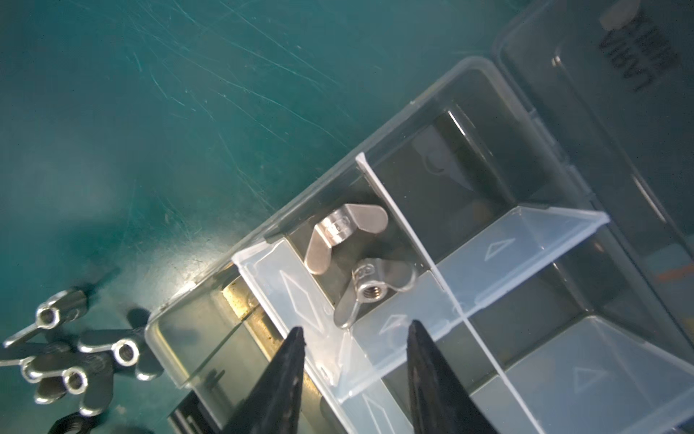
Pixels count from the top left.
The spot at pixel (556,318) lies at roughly 14.1 centimetres from the camera.
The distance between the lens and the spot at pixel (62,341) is 17.9 centimetres.
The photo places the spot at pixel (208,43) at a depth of 15.9 centimetres.
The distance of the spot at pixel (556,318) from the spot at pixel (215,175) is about 22.5 centimetres.
